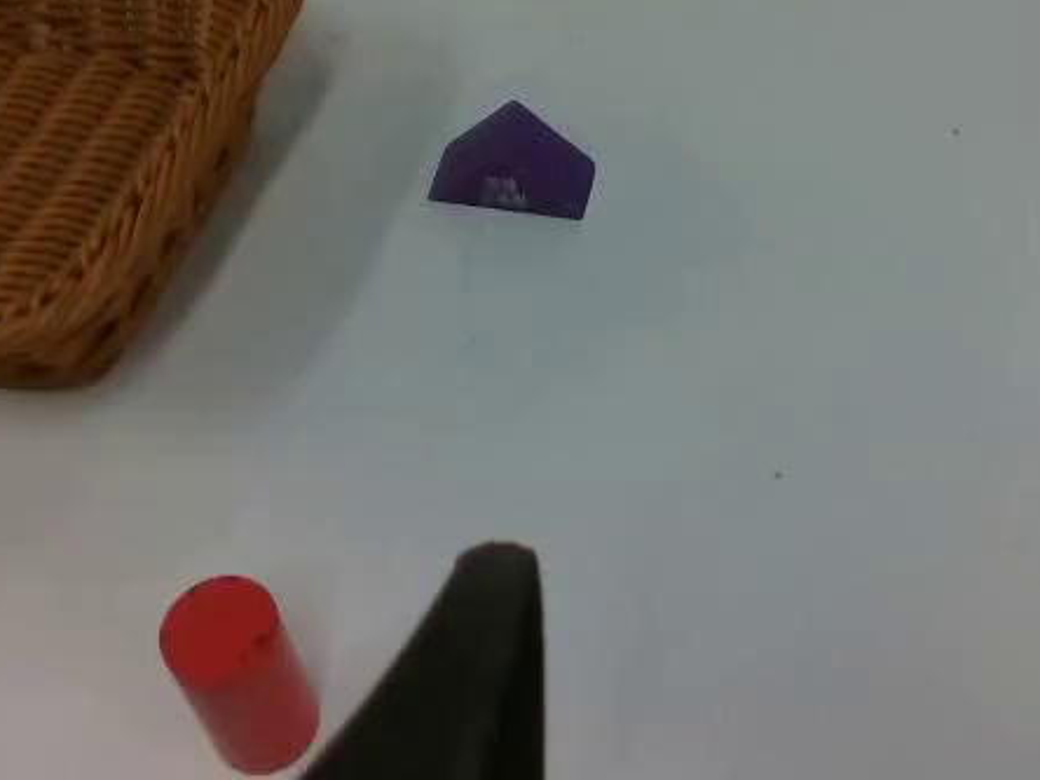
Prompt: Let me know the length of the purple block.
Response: 5.4 centimetres

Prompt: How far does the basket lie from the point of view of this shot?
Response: 49.5 centimetres

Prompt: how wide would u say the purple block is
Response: 3.7 centimetres

